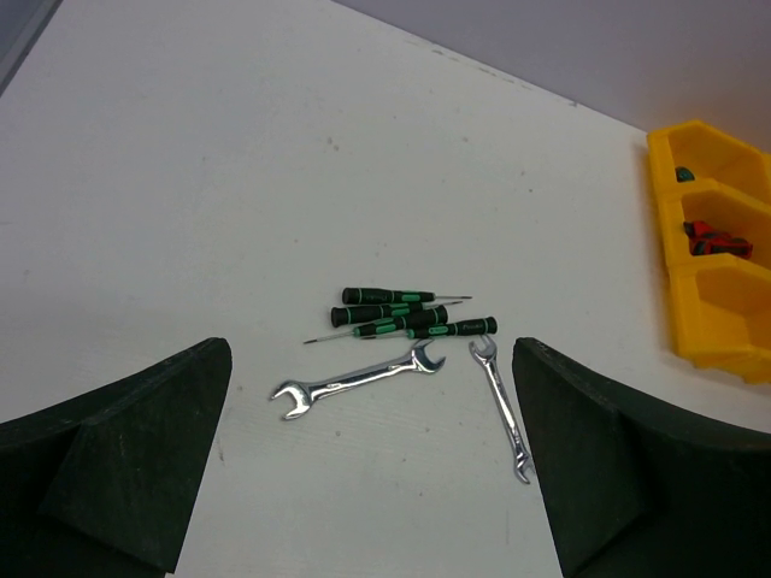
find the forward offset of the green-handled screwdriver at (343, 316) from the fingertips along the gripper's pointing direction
Looking down the gripper's axis, the fingertips are behind the green-handled screwdriver at (343, 316) by 18.1 cm.
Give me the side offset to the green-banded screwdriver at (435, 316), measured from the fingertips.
Measured left/right from the fingertips, the green-banded screwdriver at (435, 316) sits 5.3 cm to the right.
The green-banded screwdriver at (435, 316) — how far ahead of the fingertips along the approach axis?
The fingertips would draw even with the green-banded screwdriver at (435, 316) after a forward move of 19.9 cm.
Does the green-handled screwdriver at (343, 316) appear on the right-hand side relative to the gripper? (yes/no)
No
